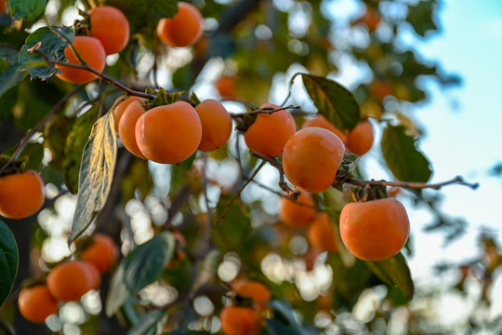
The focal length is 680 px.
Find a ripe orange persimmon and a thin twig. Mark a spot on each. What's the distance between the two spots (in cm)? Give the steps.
Ripe orange persimmon: at (375, 228), depth ≈ 63.6 cm
Thin twig: at (412, 184), depth ≈ 58.3 cm
Difference across the image ≈ 4.8 cm
Depth difference = 63.6 - 58.3 = 5.3 cm
Distance = sqrt(difference across the image^2 + depth difference^2) = sqrt(4.8^2 + 5.3^2) = 7.2 cm
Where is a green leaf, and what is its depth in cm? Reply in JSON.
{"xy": [95, 174], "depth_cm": 61.9}
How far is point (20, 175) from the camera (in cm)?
79.5
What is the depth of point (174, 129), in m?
0.617
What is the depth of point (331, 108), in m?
0.836
